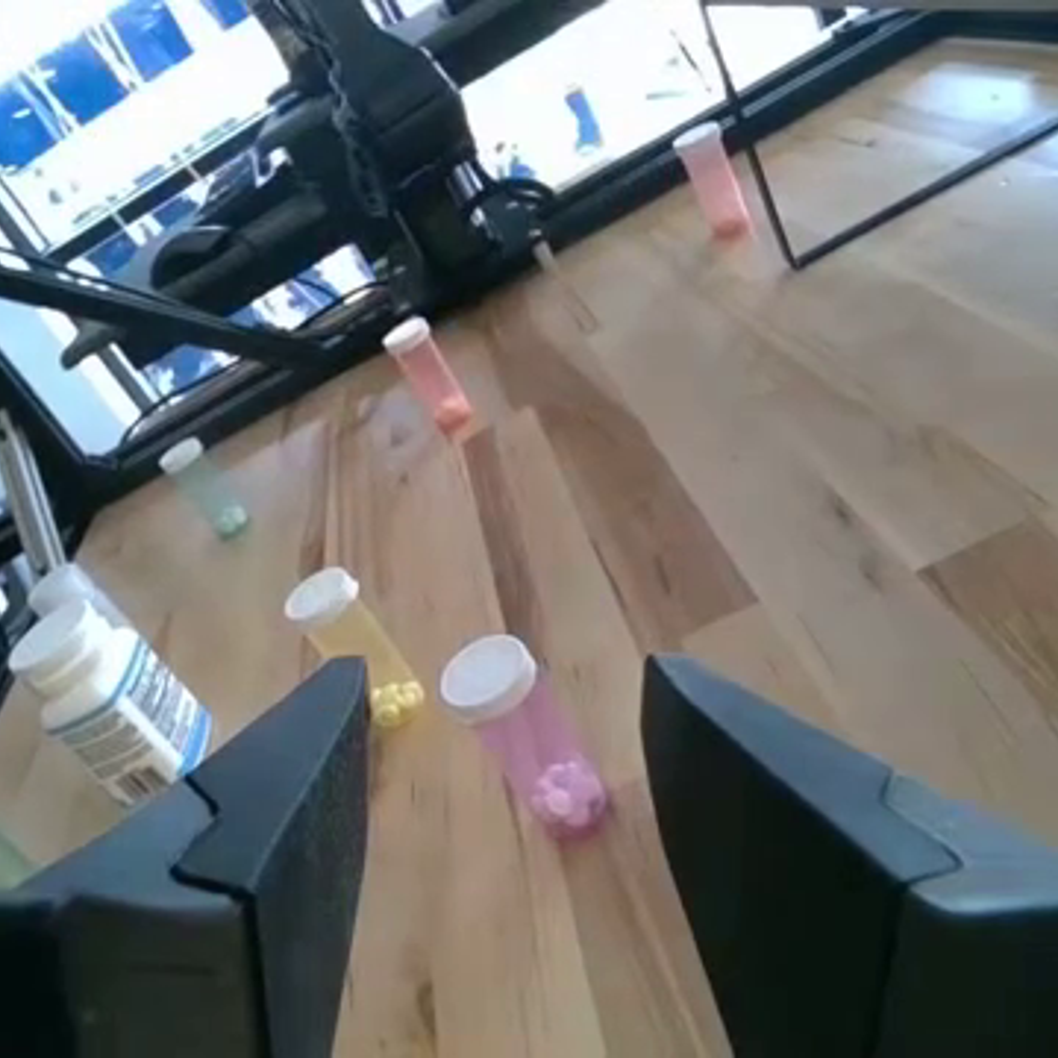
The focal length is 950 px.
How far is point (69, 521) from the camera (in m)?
0.770
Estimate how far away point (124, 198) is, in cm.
343.9
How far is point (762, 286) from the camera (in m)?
0.495
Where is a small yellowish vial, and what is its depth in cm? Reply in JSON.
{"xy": [330, 615], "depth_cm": 33.5}
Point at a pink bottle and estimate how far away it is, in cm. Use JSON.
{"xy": [492, 686], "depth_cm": 25.4}
